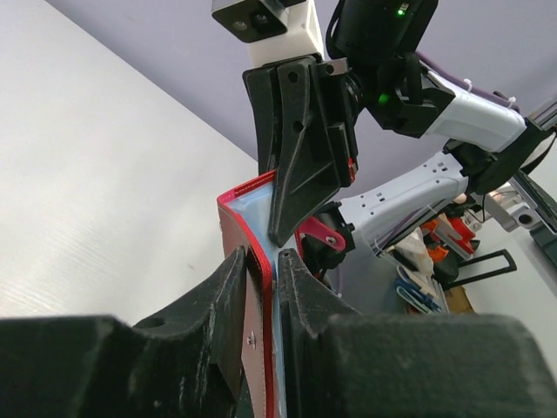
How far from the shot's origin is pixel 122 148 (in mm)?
549

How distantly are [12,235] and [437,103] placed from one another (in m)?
0.465

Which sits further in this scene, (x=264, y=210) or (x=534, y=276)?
(x=534, y=276)

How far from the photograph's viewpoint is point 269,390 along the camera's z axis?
0.503ft

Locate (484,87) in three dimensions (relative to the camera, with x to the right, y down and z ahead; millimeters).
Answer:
(418, -258, 692)

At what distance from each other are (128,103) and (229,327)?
0.653 m

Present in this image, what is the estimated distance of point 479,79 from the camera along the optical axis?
685 mm

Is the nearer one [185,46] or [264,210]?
[264,210]

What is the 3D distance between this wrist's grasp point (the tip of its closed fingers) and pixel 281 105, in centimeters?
13.0

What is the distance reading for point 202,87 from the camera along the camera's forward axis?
30.12 inches

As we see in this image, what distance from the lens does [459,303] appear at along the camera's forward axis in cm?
249.2

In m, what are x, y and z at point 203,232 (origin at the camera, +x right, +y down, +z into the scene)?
(-0.124, 0.030, 0.547)

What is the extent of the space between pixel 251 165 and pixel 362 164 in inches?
10.35

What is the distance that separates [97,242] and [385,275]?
66.9cm

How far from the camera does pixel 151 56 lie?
74.1 centimetres

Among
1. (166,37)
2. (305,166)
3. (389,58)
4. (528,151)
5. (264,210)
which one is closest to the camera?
(264,210)

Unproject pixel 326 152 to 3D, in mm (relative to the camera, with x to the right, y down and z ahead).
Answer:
(33, -44, 247)

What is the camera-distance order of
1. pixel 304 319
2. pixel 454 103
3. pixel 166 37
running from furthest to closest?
pixel 166 37
pixel 454 103
pixel 304 319

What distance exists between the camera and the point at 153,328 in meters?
0.064

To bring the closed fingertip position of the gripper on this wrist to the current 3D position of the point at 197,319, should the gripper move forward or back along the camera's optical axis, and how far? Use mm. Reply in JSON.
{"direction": "back", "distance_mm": 76}

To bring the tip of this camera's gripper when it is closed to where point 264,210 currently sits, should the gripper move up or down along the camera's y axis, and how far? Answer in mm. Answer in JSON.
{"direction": "up", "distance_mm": 20}

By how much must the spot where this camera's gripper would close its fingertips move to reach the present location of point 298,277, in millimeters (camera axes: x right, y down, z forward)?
(12, 1, -46)

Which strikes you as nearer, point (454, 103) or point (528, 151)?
point (454, 103)

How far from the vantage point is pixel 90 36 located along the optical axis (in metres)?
0.701

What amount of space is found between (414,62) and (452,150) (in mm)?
262

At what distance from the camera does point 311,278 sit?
10.3 centimetres

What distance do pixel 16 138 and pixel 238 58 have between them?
0.449 metres
